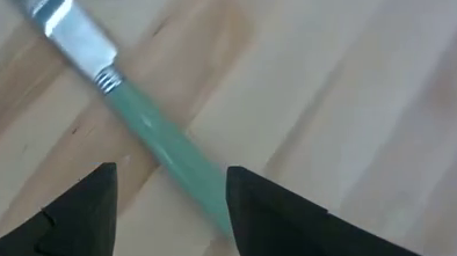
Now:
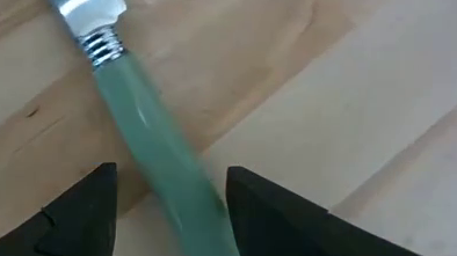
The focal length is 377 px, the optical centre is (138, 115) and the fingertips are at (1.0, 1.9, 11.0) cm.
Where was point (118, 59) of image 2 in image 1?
[120, 85]
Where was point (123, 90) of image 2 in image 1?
[128, 102]
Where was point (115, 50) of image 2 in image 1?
[117, 80]
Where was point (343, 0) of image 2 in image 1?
[250, 15]
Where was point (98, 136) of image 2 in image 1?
[117, 135]
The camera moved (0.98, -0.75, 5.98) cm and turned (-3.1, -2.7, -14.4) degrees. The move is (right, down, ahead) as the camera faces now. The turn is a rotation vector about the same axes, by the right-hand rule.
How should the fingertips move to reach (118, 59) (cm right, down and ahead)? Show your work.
In image 1: (120, 85)
Lens distortion: small
Corrected for the turn = (120, 85) rotated by (3.1, 2.7, 14.4) degrees = (148, 63)
Disparity in x = 148 - 118 = 30 px
Pixels from centre = 148 - 138 = 10 px
Depth = (focal length × move right - pixels from centre × move ahead) / disparity = (377 × 0.98 - 10 × 5.98) / 30 = (369.46 - 59.8) / 30 = 309.66 / 30 = 10.3 cm
Right of the camera = (x - centre x) × depth / focal length = (118 - 138) × 10.3 / 377 = -0.5 cm
Down from the camera = (y - centre y) × depth / focal length = (59 - 115) × 10.3 / 377 = -1.5 cm
From the fingertips = (right, down, depth) - fingertips = (-0.5, -1.5, 10.3) - (1.0, 1.9, 11.0) = (-1.5, -3.4, -0.7) cm
Between the fingers? no
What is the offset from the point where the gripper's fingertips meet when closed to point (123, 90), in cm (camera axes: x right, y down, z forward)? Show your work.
In image 1: (128, 102)
Lens distortion: small
Corrected for the turn = (128, 102) rotated by (3.1, 2.7, 14.4) degrees = (152, 82)
Disparity in x = 152 - 123 = 29 px
Pixels from centre = 152 - 138 = 14 px
Depth = (focal length × move right - pixels from centre × move ahead) / disparity = (377 × 0.98 - 14 × 5.98) / 29 = (369.46 - 83.72) / 29 = 285.74 / 29 = 9.9 cm
Right of the camera = (x - centre x) × depth / focal length = (123 - 138) × 9.9 / 377 = -0.4 cm
Down from the camera = (y - centre y) × depth / focal length = (90 - 115) × 9.9 / 377 = -0.7 cm
From the fingertips = (right, down, depth) - fingertips = (-0.4, -0.7, 9.9) - (1.0, 1.9, 11.0) = (-1.4, -2.6, -1.1) cm
Between the fingers? no
